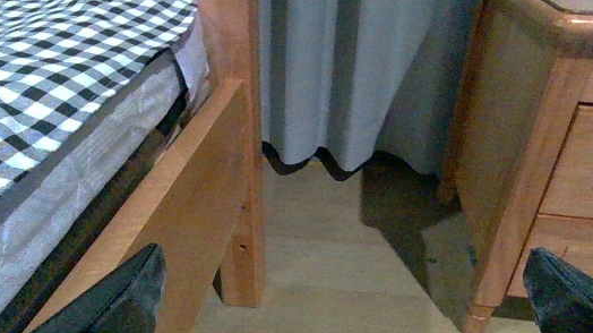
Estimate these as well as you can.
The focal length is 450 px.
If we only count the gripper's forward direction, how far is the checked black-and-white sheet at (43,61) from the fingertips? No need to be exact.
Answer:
209 millimeters from the fingertips.
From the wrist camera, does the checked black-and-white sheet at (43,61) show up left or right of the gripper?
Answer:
Looks like left.
